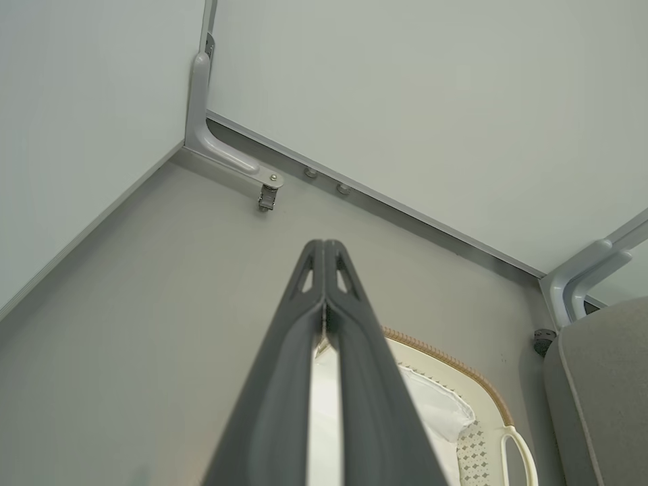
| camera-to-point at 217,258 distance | 59.7 centimeters |
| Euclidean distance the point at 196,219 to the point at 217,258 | 9.7 centimeters |
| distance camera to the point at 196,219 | 63.1 centimeters |
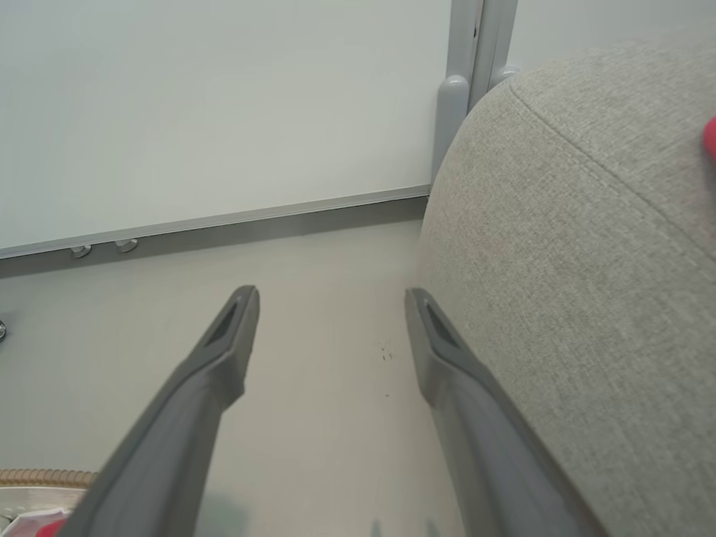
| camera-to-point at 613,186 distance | 15.1 centimeters |
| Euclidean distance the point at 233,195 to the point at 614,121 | 49.4 centimeters |
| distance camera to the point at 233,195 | 55.2 centimeters |
